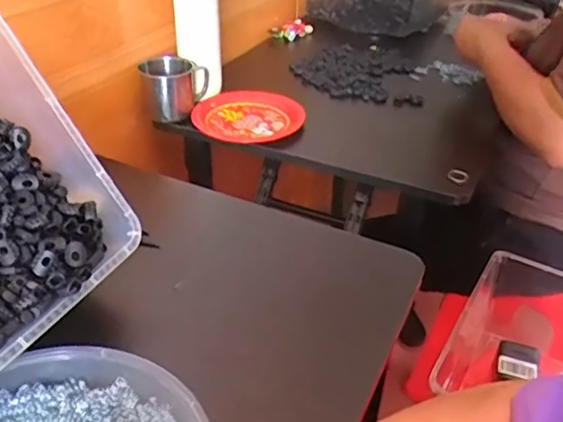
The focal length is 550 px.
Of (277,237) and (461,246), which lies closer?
(277,237)

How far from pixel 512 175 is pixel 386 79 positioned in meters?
0.28

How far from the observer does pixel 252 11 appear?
4.047 feet

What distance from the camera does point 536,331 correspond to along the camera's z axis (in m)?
1.06

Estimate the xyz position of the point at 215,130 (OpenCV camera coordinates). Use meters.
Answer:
(-0.099, -0.122, 0.836)

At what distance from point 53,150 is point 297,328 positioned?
0.35 m

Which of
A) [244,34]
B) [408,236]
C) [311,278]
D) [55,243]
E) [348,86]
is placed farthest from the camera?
[244,34]

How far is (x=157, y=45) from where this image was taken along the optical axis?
87.1 centimetres

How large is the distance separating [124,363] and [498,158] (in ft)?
2.21

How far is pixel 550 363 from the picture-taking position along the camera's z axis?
2.838 ft

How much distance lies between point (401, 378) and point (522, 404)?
1.22 metres

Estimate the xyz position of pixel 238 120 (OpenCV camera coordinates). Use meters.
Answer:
(-0.066, -0.141, 0.862)

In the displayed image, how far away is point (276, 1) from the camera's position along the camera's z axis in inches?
46.33

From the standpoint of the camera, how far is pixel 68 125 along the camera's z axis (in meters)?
0.48

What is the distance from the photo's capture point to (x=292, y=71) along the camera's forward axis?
101.1 cm

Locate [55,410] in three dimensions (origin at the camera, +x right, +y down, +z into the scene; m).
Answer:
(-0.172, 0.152, 0.421)

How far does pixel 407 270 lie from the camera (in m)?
0.60

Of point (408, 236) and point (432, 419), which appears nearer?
point (432, 419)

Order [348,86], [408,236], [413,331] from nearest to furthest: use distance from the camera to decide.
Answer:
[348,86]
[408,236]
[413,331]

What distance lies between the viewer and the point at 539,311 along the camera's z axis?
1033mm

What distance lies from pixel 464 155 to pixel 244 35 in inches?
25.35

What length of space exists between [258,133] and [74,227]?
387 mm

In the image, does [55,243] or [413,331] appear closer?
[55,243]
